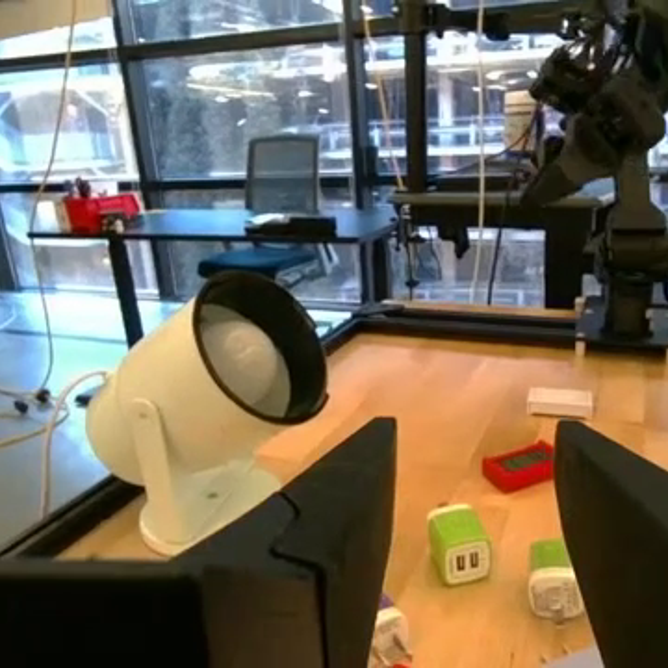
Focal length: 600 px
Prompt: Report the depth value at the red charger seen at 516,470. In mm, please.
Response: 476

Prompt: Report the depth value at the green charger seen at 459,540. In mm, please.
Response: 368

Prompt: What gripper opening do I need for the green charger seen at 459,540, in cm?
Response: 3.6

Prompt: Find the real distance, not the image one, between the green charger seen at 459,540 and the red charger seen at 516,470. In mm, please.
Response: 122

